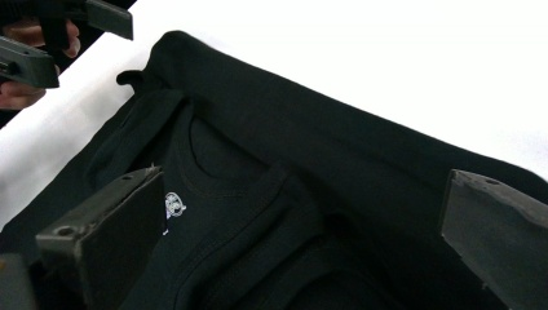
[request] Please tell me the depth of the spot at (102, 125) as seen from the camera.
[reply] ~31.6 centimeters
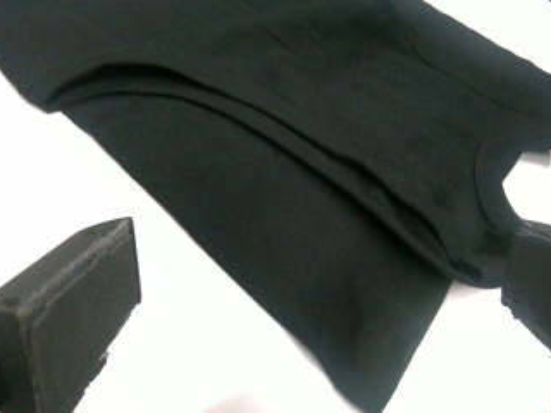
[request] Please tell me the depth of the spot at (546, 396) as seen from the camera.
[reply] ~16.0 centimeters
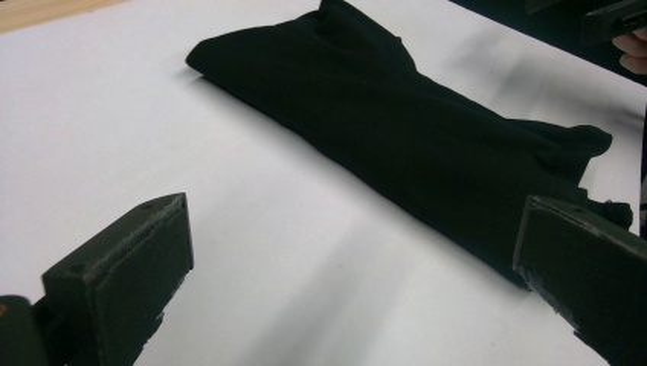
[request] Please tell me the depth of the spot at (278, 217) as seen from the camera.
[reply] ~21.0 centimeters
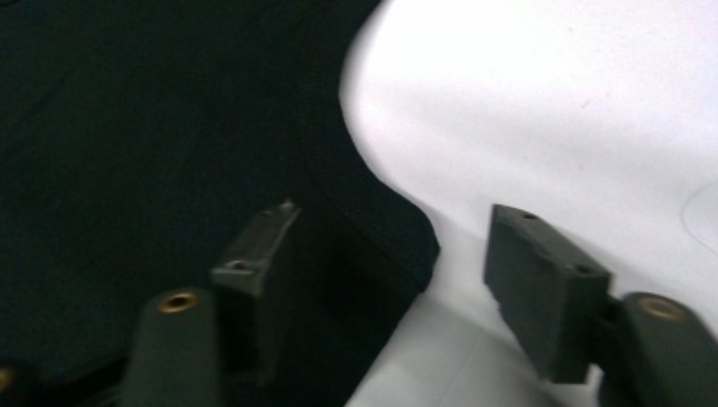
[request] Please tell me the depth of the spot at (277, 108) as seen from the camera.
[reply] ~14.6 centimeters
